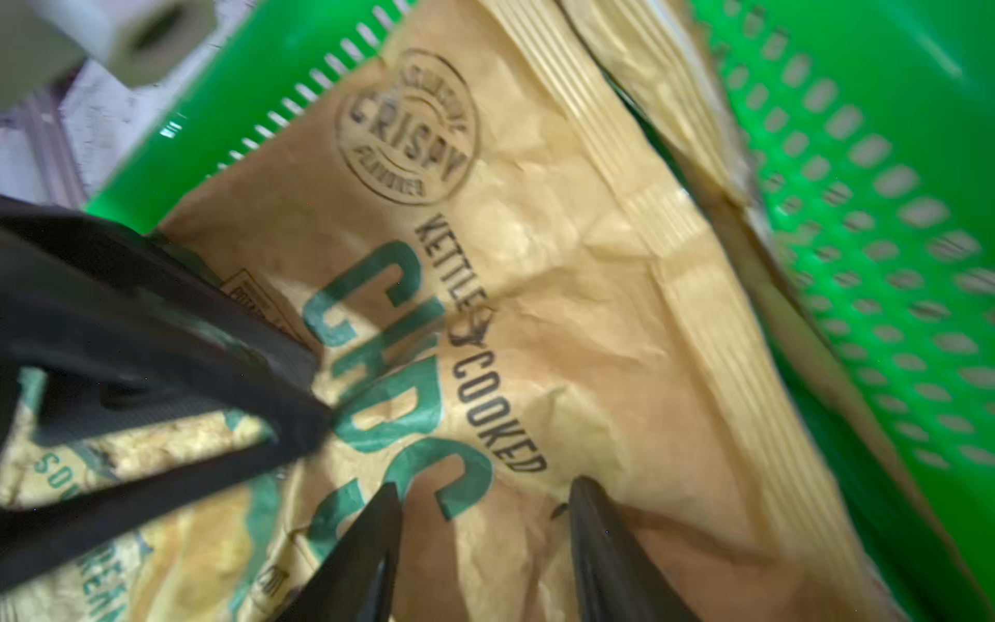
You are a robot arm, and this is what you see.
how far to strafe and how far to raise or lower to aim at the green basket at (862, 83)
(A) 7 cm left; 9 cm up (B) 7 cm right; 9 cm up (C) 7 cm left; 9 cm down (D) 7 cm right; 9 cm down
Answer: (B) 7 cm right; 9 cm up
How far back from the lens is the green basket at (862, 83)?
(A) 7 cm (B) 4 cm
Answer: (A) 7 cm
